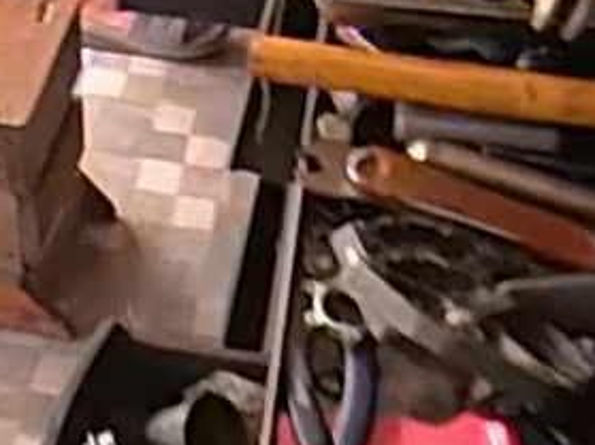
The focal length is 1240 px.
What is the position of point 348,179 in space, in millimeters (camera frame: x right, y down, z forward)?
(30, -25, 726)

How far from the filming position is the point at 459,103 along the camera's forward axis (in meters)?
0.75

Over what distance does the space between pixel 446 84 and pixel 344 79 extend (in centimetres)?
6.2

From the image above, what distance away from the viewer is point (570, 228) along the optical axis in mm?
708

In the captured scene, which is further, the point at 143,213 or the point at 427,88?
the point at 143,213

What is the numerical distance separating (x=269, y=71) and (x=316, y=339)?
7.53 inches

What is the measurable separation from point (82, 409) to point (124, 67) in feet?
4.55

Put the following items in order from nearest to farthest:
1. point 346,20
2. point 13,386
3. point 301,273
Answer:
point 301,273, point 346,20, point 13,386

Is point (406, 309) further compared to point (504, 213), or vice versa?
point (504, 213)

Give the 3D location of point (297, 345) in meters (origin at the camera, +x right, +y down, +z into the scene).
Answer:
(0.000, 0.064, 0.647)

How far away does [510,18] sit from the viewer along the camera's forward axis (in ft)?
2.48

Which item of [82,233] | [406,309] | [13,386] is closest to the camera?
[406,309]

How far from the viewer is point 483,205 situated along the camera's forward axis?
71.4 centimetres

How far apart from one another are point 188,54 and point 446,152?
1.35 meters

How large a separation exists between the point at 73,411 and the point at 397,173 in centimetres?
23.5

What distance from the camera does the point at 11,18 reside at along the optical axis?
4.943 feet

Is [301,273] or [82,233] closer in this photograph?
[301,273]

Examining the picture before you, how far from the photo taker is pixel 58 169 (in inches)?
59.56

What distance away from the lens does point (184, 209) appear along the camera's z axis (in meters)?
1.81

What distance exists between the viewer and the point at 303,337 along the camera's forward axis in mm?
670

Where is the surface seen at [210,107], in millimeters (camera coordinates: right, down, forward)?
(-140, -185, 1972)

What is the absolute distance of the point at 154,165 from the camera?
194.9cm
